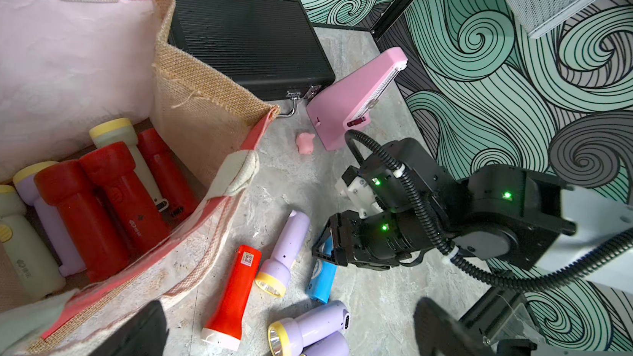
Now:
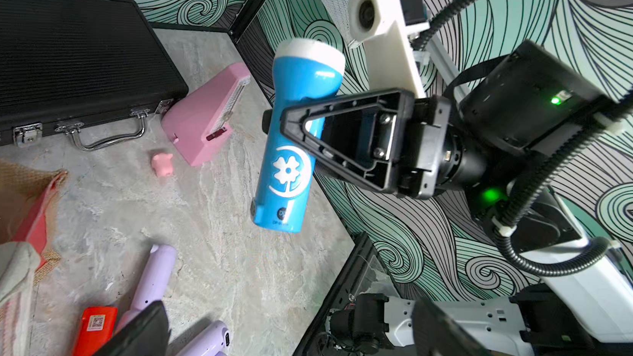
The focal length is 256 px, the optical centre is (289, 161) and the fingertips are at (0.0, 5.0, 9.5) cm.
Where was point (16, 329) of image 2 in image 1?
[228, 223]
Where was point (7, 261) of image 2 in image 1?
[242, 161]
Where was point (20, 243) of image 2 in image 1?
[250, 151]
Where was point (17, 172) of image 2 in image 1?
[249, 100]
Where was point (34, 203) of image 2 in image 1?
[251, 129]
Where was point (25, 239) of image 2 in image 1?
[253, 149]
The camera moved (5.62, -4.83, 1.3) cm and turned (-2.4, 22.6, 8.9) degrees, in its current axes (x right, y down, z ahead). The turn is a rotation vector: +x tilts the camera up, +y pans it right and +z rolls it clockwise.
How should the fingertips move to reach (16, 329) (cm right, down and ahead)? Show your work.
Match in image 1: (228, 223)
Lens distortion: small
Without the rotation = (228, 223) rotated by (2.4, -22.6, -8.9) degrees = (118, 241)
Disparity in x = 118 - 16 = 102 px
Pixels from centre = 118 - 289 = -171 px
Depth = (focal length × move right - pixels from centre × move ahead) / disparity = (256 × 5.62 - (-171) × 1.3) / 102 = (1438.72 - (-222.3)) / 102 = 1661.02 / 102 = 16.3 cm
Right of the camera ≈ -17.4 cm
Down from the camera ≈ 10.1 cm
From the fingertips = (right, down, depth) - fingertips = (-17.4, 10.1, 16.3) - (0.0, 5.0, 9.5) = (-17.4, 5.1, 6.8) cm
Between the fingers? no
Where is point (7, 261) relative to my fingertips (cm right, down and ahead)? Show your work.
Match in image 1: (242, 161)
Lens distortion: small
Without the rotation = (242, 161) rotated by (2.4, -22.6, -8.9) degrees = (123, 167)
Disparity in x = 123 - 7 = 116 px
Pixels from centre = 123 - 289 = -166 px
Depth = (focal length × move right - pixels from centre × move ahead) / disparity = (256 × 5.62 - (-166) × 1.3) / 116 = (1438.72 - (-215.8)) / 116 = 1654.52 / 116 = 14.3 cm
Right of the camera ≈ -15.8 cm
Down from the camera ≈ 5.2 cm
From the fingertips = (right, down, depth) - fingertips = (-15.8, 5.2, 14.3) - (0.0, 5.0, 9.5) = (-15.8, 0.2, 4.8) cm
Between the fingers? no
